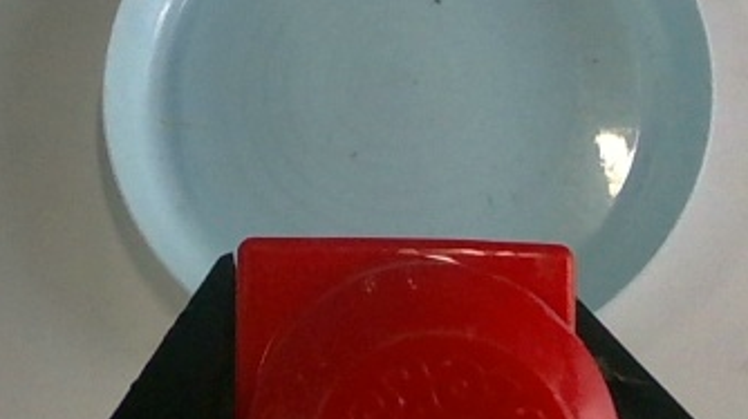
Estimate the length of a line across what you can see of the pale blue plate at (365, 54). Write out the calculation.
True span: about 18.5 cm
Edges: (110, 43), (708, 69)
Span in the image = sqrt((708 - 110)^2 + (69 - 43)^2) = 599 px
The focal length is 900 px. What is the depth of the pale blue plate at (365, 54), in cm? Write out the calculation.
Depth = focal length * true span / span in the image = 900 * 18.5 / 599 = 27.8 cm
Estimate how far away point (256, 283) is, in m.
0.078
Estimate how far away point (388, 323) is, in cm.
6.6
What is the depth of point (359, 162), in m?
0.279
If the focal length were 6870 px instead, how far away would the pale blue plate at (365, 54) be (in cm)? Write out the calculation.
Depth = focal length * true span / span in the image = 6870 * 18.5 / 599 = 212.2 cm
